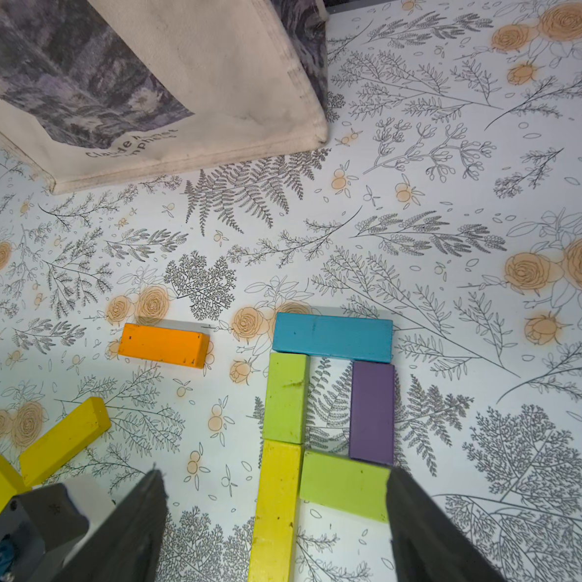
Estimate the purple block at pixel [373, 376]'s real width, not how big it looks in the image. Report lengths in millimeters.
28
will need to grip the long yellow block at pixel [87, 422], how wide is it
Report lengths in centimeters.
3.4
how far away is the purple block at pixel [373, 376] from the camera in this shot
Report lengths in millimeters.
232
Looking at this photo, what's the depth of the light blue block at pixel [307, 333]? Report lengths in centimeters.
25.7
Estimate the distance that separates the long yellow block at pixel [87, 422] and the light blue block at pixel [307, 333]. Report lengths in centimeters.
21.2
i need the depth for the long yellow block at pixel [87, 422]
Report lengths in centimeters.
29.7
